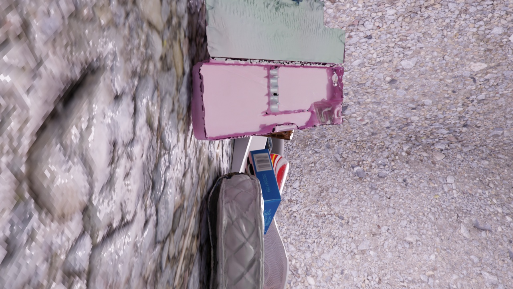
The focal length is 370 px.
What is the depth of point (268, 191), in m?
0.582
